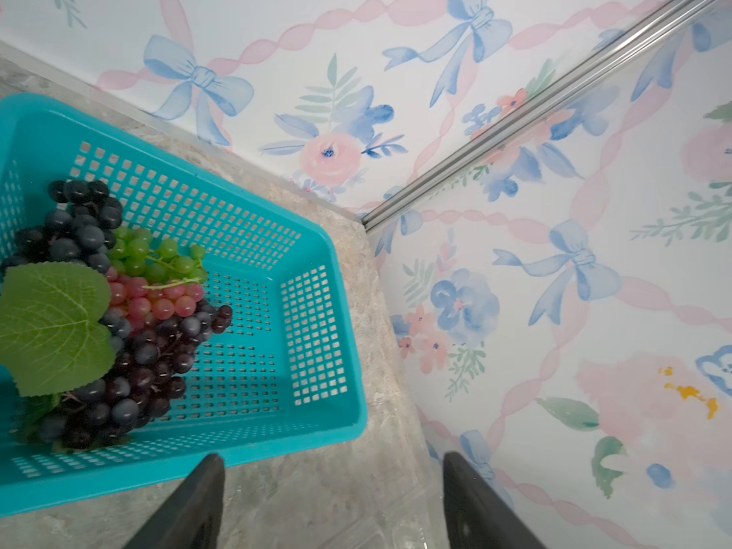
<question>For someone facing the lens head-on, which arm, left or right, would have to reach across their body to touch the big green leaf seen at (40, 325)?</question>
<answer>Left.</answer>
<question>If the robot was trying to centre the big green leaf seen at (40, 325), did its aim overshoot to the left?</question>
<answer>No.</answer>
